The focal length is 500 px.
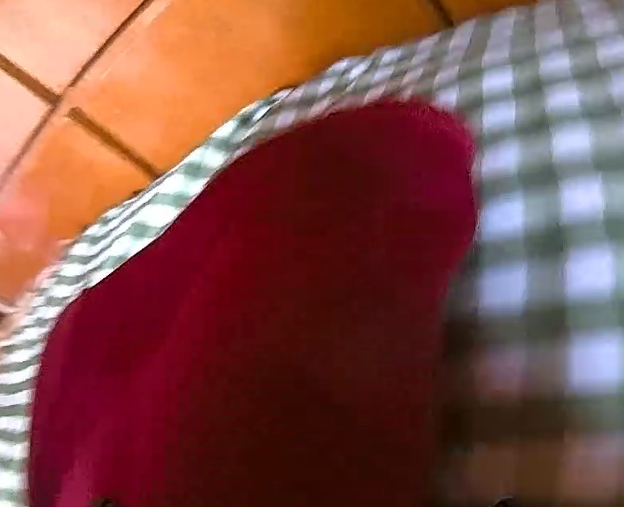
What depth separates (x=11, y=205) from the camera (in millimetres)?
647

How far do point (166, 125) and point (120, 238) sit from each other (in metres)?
0.140

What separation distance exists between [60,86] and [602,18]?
477 millimetres

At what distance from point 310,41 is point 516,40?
0.205m

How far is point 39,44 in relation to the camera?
1.348 feet

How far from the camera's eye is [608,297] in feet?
0.368

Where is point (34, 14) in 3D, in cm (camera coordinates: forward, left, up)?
(38.2, 25.3, 24.5)

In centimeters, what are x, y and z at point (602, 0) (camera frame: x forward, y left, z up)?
(19.5, -13.9, 13.7)

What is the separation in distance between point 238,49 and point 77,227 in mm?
405

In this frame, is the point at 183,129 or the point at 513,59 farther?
the point at 183,129

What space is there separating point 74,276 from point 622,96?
49.6cm

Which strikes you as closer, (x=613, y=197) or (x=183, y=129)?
(x=613, y=197)

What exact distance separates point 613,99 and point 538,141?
0.114 ft

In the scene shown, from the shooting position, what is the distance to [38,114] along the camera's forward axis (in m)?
0.495

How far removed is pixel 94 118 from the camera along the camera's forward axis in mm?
492

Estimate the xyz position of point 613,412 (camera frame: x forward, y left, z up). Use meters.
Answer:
(0.094, -0.069, -0.032)

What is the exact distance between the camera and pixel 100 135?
20.18 inches

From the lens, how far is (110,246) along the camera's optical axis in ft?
1.416

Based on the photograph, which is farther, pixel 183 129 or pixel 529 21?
pixel 183 129

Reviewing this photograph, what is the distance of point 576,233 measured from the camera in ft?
0.426

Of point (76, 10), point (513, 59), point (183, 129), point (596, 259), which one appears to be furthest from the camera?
point (183, 129)

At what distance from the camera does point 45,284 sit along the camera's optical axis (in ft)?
1.813

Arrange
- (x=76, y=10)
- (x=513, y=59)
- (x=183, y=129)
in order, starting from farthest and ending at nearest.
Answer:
(x=183, y=129) > (x=76, y=10) > (x=513, y=59)
